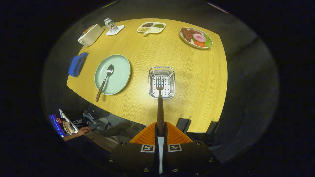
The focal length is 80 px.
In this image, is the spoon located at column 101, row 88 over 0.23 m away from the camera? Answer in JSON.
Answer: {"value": true}
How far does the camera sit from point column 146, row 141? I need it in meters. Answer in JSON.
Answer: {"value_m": 0.080}
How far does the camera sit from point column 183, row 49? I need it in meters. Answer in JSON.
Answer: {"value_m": 0.336}
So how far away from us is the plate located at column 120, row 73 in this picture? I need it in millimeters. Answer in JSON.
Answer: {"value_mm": 332}
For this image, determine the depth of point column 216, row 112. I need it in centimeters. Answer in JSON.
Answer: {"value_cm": 30.2}
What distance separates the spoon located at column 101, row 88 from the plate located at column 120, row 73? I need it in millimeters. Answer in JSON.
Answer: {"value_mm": 121}
